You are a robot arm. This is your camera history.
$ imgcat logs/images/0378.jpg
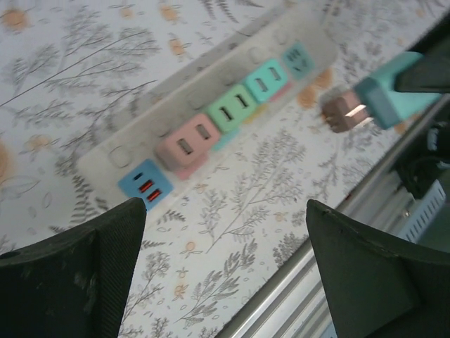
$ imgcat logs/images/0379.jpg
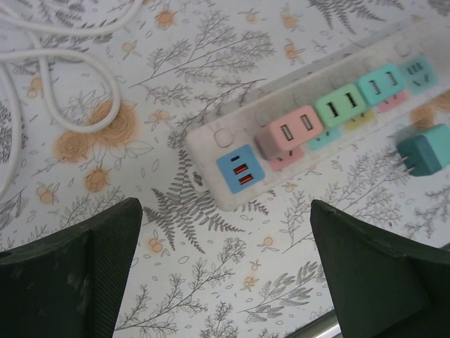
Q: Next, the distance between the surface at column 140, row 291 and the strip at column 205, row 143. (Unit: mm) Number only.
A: 147
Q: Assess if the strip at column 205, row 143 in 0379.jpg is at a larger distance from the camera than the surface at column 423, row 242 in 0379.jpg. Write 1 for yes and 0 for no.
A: 0
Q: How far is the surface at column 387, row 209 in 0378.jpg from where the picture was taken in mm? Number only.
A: 389
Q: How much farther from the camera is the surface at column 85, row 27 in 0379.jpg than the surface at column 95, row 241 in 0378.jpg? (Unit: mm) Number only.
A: 176
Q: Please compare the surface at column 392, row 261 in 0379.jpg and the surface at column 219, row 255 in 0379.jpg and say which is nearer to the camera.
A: surface at column 392, row 261 in 0379.jpg
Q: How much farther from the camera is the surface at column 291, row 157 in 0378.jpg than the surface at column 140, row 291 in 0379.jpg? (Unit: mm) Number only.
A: 76
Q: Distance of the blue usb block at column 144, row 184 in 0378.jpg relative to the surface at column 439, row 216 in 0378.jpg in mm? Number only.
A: 463
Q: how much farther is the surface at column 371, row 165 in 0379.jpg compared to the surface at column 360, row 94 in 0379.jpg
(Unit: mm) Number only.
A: 77
